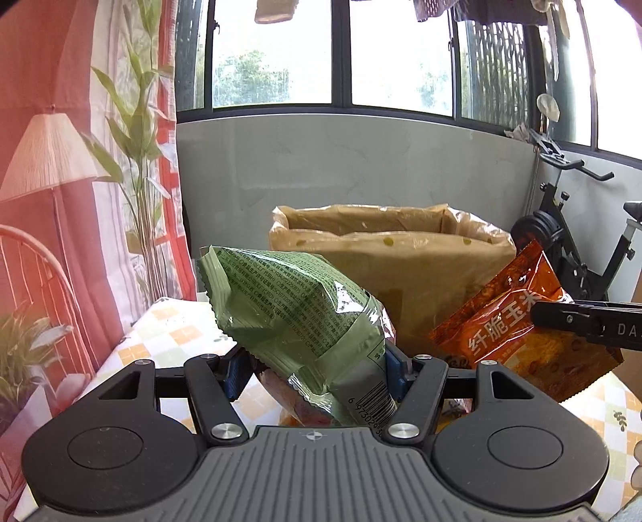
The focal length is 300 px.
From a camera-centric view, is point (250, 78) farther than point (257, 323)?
Yes

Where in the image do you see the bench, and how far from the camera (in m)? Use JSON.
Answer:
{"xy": [176, 333], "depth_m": 0.523}

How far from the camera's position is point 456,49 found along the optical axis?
52.85 inches

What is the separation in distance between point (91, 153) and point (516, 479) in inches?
24.73

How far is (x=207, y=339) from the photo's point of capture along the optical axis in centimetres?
51.0

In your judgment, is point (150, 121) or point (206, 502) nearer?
point (206, 502)

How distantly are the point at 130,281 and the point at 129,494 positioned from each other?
658 mm

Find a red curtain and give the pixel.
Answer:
[48, 80]

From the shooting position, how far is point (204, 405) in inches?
2.75

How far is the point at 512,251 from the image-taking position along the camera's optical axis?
0.309 metres

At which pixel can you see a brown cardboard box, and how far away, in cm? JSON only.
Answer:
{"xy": [401, 273], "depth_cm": 30.8}

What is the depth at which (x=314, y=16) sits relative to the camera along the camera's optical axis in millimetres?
1235

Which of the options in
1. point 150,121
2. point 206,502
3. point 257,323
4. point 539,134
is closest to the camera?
point 206,502

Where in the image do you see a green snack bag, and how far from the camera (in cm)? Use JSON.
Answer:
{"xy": [297, 304], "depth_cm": 11.0}

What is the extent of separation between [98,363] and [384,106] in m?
1.747

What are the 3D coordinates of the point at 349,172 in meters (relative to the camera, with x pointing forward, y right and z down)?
(1.491, 0.179, -0.520)

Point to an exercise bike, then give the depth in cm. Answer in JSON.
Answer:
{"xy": [539, 232], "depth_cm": 134.1}

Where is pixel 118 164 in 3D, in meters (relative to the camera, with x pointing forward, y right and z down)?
(0.497, -0.407, -0.223)

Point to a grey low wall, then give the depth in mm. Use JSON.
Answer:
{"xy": [361, 164], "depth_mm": 1482}

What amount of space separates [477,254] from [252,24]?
1.716 metres

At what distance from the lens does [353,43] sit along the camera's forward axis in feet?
4.360

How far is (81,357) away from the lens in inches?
15.57

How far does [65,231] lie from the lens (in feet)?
1.180
